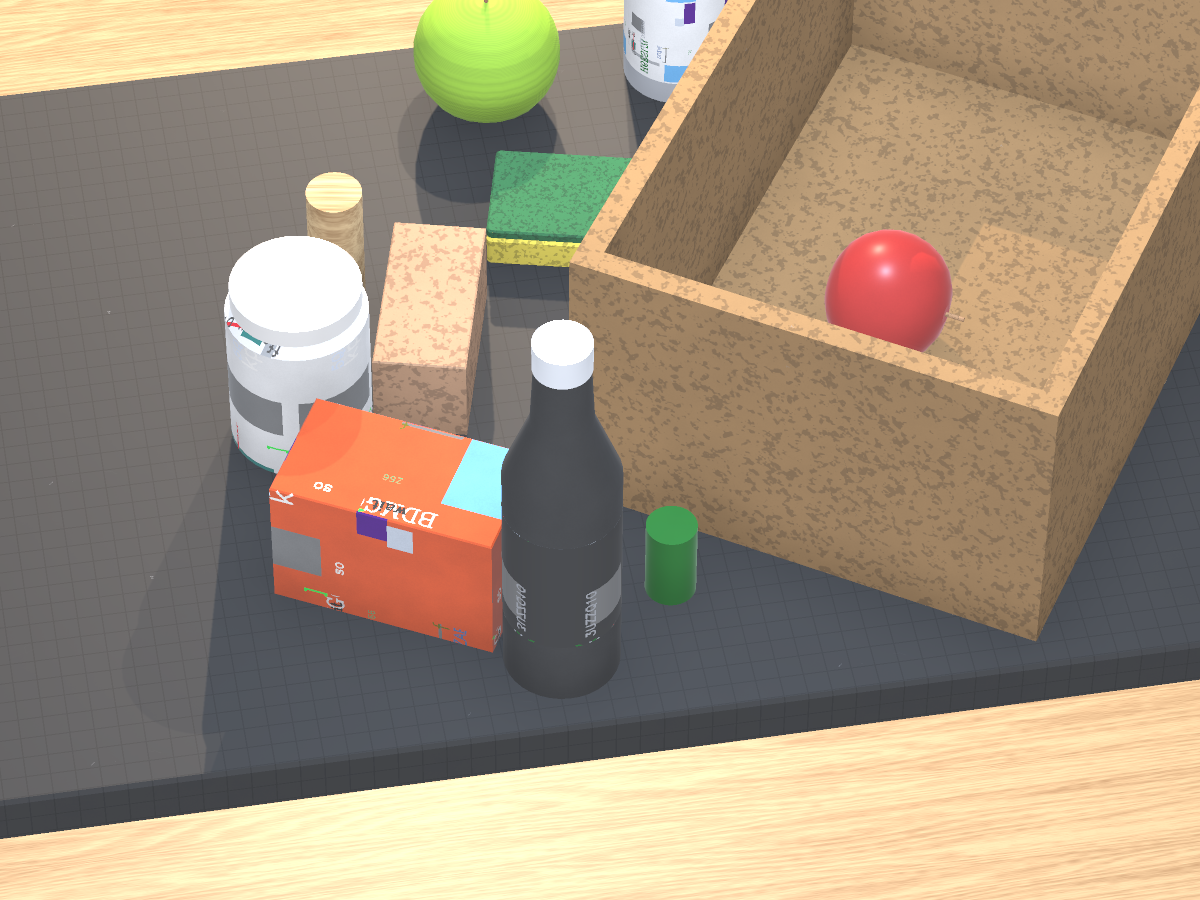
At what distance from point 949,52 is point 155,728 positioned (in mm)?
630

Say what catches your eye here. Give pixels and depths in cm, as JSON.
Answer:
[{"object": "box", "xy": [391, 524], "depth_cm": 284.0}, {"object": "cylinder", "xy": [671, 555], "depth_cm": 288.1}]

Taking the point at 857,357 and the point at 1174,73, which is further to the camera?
the point at 1174,73

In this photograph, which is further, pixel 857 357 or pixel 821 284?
pixel 821 284

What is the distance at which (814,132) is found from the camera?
3.137m

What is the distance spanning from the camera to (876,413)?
2.822m

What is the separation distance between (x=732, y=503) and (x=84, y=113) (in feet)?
1.552

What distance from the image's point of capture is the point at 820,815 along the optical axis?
3.694 metres

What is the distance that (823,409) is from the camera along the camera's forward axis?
9.306 ft

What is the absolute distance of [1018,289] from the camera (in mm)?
3057

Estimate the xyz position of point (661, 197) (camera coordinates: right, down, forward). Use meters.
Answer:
(0.032, -0.129, 2.910)

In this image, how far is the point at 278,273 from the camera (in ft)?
9.539

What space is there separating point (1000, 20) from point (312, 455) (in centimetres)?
50.6

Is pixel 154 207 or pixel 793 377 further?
pixel 154 207

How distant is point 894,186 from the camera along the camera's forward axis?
10.200ft

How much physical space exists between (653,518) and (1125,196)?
0.381m

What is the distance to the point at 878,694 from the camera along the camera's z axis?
113.31 inches

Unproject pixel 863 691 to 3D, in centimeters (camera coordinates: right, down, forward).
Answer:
(13.3, 12.2, 287.5)
